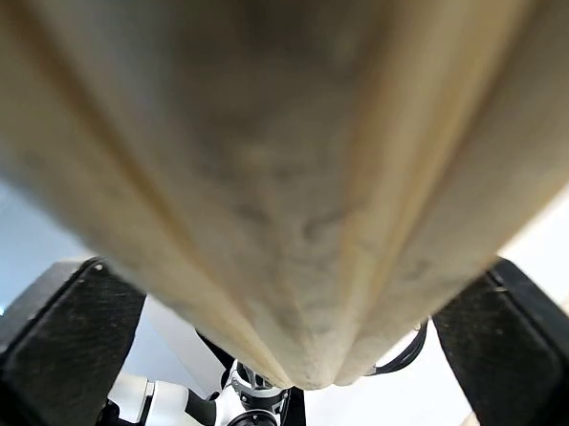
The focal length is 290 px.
Q1. Please tell me the depth of pixel 502,49 as seen from the camera. I need it in cm. Digits only.
A1. 6.4

Q2. What is the depth value of pixel 524,99 in cm? Digits only.
A2. 6.8

Q3. Give me the direct distance from pixel 524,99 to pixel 502,49. I need it in cm. Digits only.
A3. 1.3

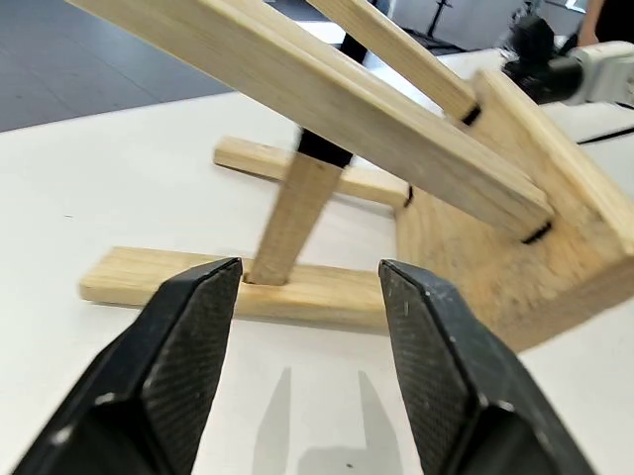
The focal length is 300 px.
Q4. Please tell me the depth of pixel 273,99 as seen from the camera. I need it in cm. Digits only.
A4. 9.3

Q5. What is the depth value of pixel 207,304 in cm? Digits only.
A5. 7.6

Q6. Give me the direct distance from pixel 207,304 to pixel 482,205. I need it in cm. Digits only.
A6. 10.6

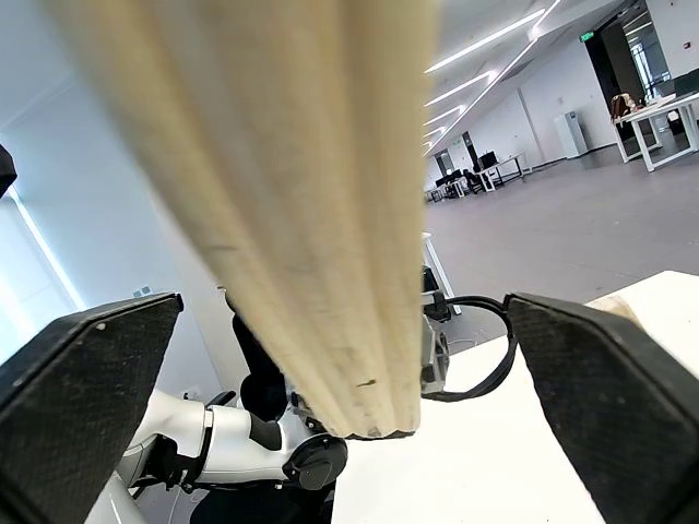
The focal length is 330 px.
Q7. Please tell me the depth of pixel 307,452 as seen from the camera. I need it in cm. Digits only.
A7. 35.2

Q8. What is the depth value of pixel 51,342 in cm? Digits only.
A8. 6.2

Q9. Give me the direct distance from pixel 46,463 to pixel 508,444. I need it in cm. Digits only.
A9. 51.1

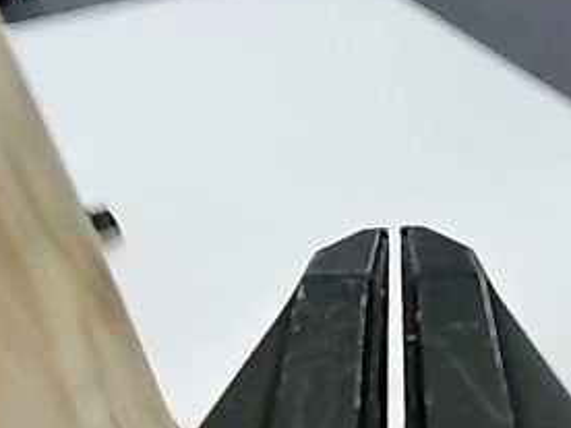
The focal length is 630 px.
Q10. Please tell me the depth of pixel 545,151 as seen from the camera. I need it in cm. Digits only.
A10. 42.8

Q11. What is the depth value of pixel 443,387 in cm? Digits only.
A11. 6.1

Q12. Give me the direct distance from pixel 441,286 to pixel 545,151. I need it in cm. Digits only.
A12. 39.6

